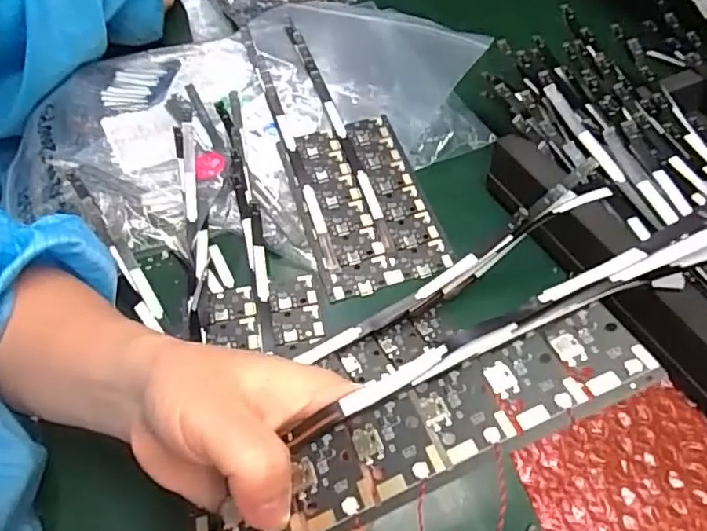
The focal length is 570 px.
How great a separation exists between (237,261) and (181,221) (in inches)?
1.75

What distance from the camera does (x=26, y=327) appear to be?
0.820ft

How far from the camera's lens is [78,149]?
40.4 centimetres

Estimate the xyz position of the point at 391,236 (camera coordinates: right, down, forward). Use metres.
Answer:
(0.023, -0.017, 0.348)

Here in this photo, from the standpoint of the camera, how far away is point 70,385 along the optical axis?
230 millimetres

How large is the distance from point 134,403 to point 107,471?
0.330ft

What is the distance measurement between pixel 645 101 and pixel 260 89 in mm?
263

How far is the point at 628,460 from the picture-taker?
0.836 feet

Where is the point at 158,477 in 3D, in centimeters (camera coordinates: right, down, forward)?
(-6.8, 7.3, 19.6)

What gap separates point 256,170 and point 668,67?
28.8 centimetres

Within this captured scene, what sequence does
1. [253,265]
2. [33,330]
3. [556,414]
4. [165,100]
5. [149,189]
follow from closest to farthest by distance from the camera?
[556,414], [33,330], [253,265], [149,189], [165,100]

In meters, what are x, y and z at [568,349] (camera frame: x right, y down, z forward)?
(0.065, 0.025, 0.173)

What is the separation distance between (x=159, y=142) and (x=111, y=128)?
40 mm

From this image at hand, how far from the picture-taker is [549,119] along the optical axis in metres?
0.35

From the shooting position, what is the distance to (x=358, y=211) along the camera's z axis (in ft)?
1.18

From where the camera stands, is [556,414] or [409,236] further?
[409,236]

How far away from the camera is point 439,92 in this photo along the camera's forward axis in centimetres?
42.7

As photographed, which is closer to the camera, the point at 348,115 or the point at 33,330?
the point at 33,330

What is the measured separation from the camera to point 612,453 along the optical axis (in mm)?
257

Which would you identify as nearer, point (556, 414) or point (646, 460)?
point (556, 414)

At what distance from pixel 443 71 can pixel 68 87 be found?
0.969ft

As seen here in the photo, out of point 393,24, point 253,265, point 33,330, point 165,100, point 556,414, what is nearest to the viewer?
point 556,414

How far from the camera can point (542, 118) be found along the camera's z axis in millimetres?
349
